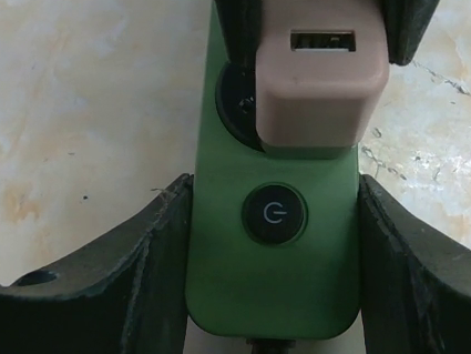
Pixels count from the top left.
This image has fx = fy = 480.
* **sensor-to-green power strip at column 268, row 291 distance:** 12.0cm
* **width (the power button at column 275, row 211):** 1.6cm
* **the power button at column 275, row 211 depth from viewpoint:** 12.4cm
